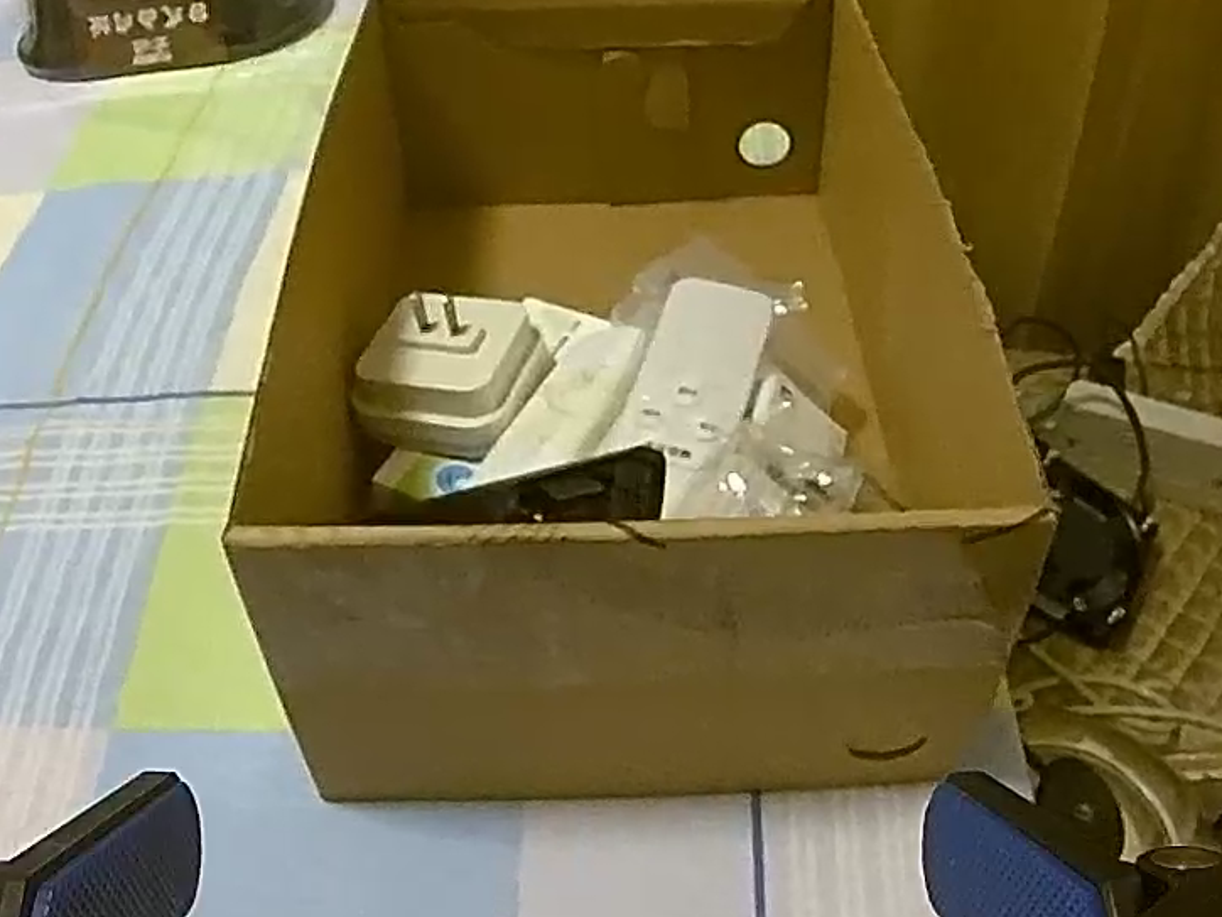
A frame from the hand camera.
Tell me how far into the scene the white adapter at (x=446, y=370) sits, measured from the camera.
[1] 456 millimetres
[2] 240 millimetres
[1]
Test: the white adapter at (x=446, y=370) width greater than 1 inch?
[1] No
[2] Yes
[2]
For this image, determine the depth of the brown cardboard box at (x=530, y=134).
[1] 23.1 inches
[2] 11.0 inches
[1]
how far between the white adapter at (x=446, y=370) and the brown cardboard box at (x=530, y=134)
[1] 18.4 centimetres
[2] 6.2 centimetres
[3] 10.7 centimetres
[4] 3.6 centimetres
[1]
